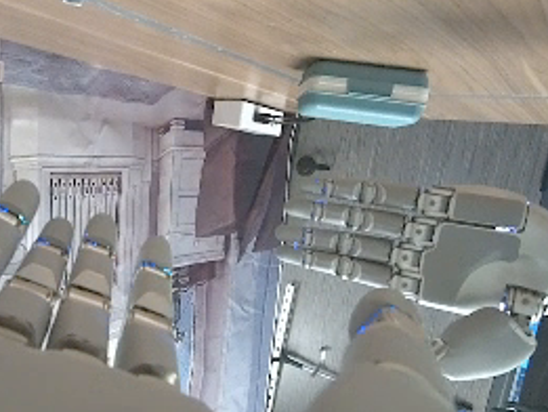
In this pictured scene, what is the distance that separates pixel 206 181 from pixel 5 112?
1.404ft

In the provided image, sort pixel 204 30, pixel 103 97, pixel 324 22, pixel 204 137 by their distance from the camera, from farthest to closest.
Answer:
pixel 204 137 → pixel 103 97 → pixel 204 30 → pixel 324 22

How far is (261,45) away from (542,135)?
57.93 inches

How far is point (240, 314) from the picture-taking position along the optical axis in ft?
3.528

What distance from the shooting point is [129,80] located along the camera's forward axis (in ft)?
2.395

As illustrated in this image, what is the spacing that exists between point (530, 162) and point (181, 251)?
4.219ft

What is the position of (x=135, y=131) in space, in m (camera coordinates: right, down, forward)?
(-0.233, -0.116, 0.753)

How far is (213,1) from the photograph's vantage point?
35.5cm

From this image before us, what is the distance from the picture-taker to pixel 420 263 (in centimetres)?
39.9

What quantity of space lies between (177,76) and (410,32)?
0.392 metres

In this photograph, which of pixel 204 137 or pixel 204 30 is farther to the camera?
pixel 204 137

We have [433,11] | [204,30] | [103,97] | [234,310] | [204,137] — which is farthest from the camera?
[234,310]

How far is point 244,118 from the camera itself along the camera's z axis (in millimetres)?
889

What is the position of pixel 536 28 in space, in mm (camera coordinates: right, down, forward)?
(161, -105, 371)

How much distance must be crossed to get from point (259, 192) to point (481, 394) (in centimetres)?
124.2

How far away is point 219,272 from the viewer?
98.9 cm

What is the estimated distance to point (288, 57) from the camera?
0.513 m

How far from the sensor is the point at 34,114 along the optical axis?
0.595 m

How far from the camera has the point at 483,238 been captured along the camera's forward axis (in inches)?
15.25

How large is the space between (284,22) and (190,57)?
0.635 ft

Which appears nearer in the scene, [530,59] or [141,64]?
[530,59]

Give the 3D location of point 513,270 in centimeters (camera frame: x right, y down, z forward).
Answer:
(15.9, 4.4, 38.4)

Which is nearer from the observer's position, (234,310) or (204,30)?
(204,30)
